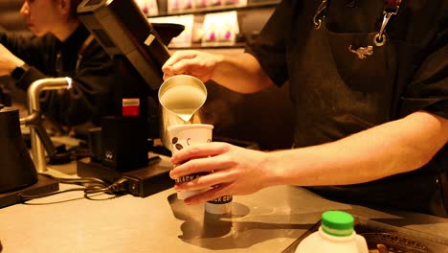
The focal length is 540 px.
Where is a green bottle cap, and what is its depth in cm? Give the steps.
Position in the image: (337, 223)
Opposite edges: (322, 219), (352, 227)
Span in pixels = √((352 - 322)² + (227 - 219)²) = 31 px
Physical span ≈ 3.6 cm
Depth = focal length × physical span / span in pixels = 540 × 3.6 / 31 = 62.7 cm
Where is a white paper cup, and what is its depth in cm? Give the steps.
Position in the image: (187, 140)
Opposite edges: (186, 197), (190, 124)
Span in pixels = √((190 - 186)² + (197 - 124)²) = 73 px
Physical span ≈ 10.4 cm
Depth = focal length × physical span / span in pixels = 540 × 10.4 / 73 = 76.9 cm
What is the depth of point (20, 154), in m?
0.948
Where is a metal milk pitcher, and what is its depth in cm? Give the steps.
Position in the image: (180, 103)
Opposite edges: (163, 143), (191, 76)
Span in pixels = √((191 - 163)² + (143 - 76)²) = 73 px
Physical span ≈ 11.8 cm
Depth = focal length × physical span / span in pixels = 540 × 11.8 / 73 = 87.3 cm
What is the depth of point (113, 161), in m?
1.032
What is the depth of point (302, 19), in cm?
105.0
